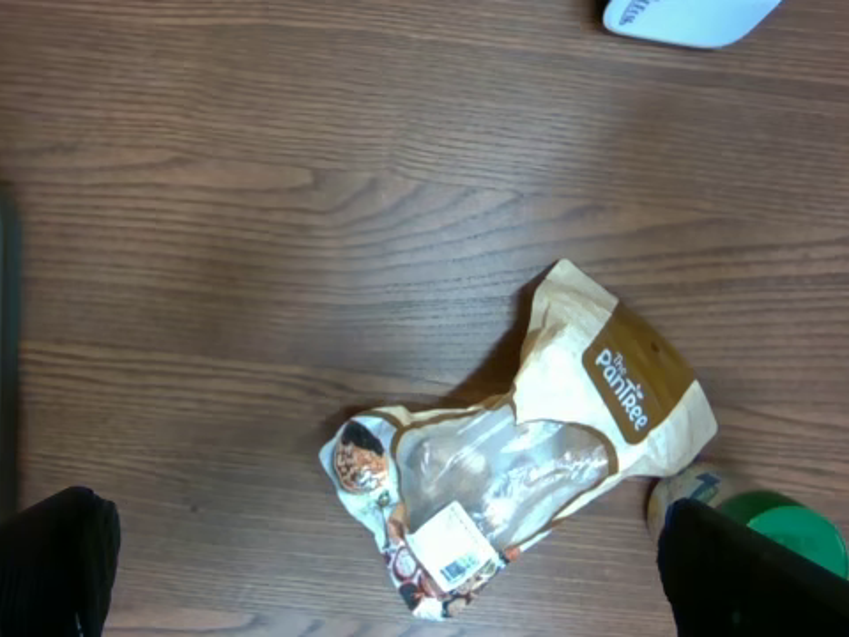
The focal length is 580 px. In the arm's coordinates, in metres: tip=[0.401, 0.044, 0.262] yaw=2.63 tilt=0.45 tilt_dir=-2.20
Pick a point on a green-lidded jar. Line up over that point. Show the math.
Green-lidded jar: at (784, 521)
Spot straight below the gripper: (359, 369)
Gap right in the picture ~ 0.219 m
Gap up in the picture ~ -0.071 m
Picture right, in the arm's axes = (cos(yaw), sin(yaw)) = (cos(2.63), sin(2.63)) = (-0.872, 0.490)
Picture up, in the arm's axes = (-sin(yaw), cos(yaw)) = (-0.490, -0.872)
Move = gap right * picture right + gap up * picture up = 0.219 * (-0.872, 0.490) + (-0.071) * (-0.490, -0.872) = (-0.156, 0.169) m
Target = tip + move = (0.401, 0.044) + (-0.156, 0.169) = (0.245, 0.213) m
Distance to move = sqrt((-0.156)**2 + 0.169**2) = 0.230 m
Lined up before the move (within 0.02 m)? 0.230 >= 0.02, so no
